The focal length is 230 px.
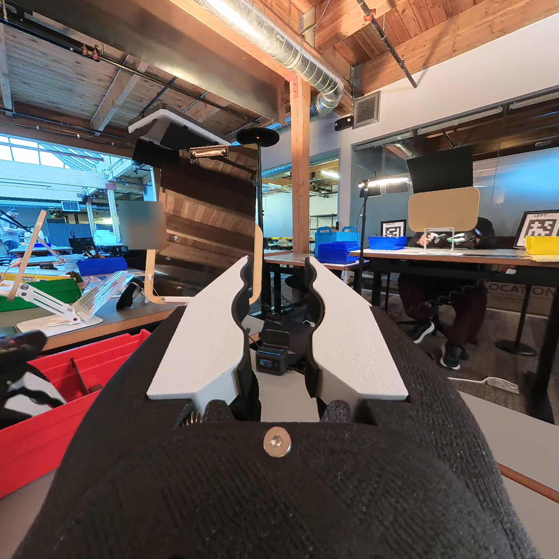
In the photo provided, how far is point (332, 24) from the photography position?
8.067ft

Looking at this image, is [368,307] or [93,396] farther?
[93,396]

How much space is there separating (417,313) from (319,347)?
7.086ft

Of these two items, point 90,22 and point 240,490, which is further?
point 90,22

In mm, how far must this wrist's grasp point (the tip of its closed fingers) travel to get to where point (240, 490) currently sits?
122

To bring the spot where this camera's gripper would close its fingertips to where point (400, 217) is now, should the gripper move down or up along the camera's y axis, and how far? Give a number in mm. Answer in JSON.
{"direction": "up", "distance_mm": 933}

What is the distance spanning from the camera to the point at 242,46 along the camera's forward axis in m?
2.350

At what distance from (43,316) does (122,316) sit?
285 mm

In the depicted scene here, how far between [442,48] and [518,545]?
438.9 centimetres

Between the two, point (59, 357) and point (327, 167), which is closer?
point (59, 357)

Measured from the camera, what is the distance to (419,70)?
3043 millimetres

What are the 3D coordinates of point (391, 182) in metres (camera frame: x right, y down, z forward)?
(0.733, -0.634, 1.539)

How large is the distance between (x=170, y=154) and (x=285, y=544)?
2.775ft

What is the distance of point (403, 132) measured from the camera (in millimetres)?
3342

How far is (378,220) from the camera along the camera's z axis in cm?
376.3

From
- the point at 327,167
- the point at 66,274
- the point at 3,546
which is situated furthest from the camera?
the point at 327,167

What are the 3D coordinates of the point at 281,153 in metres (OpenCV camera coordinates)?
(0.044, -2.544, 4.726)

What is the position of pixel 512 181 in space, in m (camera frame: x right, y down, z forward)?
(2.691, -1.133, 2.711)

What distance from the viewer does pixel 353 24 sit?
2.342 m

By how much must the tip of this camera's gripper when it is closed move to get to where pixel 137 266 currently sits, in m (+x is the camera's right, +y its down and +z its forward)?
(-1.144, -0.093, 1.734)

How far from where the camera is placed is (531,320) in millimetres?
2647

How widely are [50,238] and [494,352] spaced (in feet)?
22.862

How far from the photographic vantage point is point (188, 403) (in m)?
0.062

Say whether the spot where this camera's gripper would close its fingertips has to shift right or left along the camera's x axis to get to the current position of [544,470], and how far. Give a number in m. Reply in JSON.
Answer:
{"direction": "right", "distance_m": 0.379}

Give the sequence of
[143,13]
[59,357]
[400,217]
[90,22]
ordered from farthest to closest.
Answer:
[400,217]
[143,13]
[90,22]
[59,357]

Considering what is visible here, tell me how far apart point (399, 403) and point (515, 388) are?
7.250ft

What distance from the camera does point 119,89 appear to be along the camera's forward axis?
3579mm
